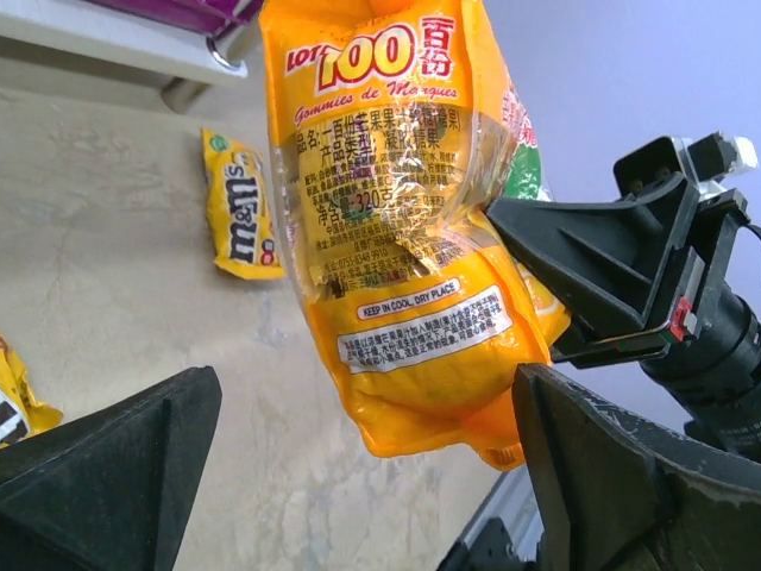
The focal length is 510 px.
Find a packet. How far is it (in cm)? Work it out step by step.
Position in the image: (240, 223)
Endpoints: (225, 138), (252, 279)
Span in pixels = √((252 − 225)² + (279 − 138)²) = 144 px
Physical span ≈ 11.8 cm
Distance = focal length × physical span ÷ span in pixels = 510 × 11.8 ÷ 144 = 41.8 cm
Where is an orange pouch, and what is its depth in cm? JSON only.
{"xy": [395, 110], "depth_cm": 15.7}
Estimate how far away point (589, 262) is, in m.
0.23
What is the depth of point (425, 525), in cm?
46.6
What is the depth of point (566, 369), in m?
0.68
